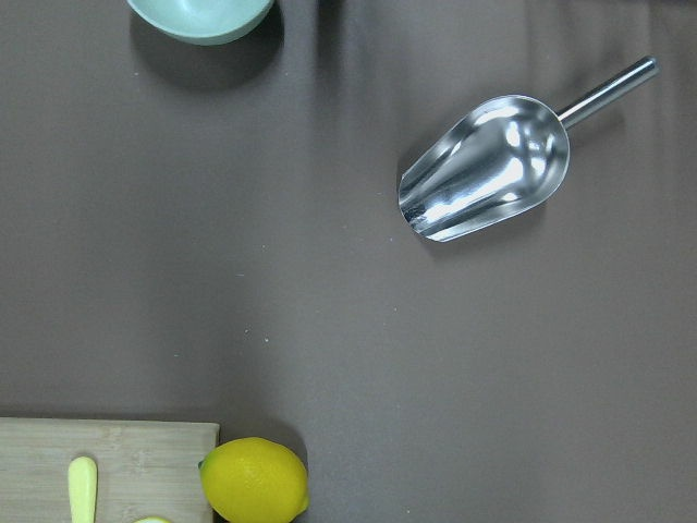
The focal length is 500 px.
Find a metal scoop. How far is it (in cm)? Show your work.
Pixel: (499, 162)
Edges: (498, 98), (562, 180)
Span in the image = √((562 − 498)² + (180 − 98)²) = 104 px
Real span ≈ 8.9 cm
Depth = focal length × real span / span in the image = 500 × 8.9 / 104 = 42.8 cm
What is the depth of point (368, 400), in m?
0.448
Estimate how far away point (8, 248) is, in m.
0.435
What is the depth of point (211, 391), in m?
0.441
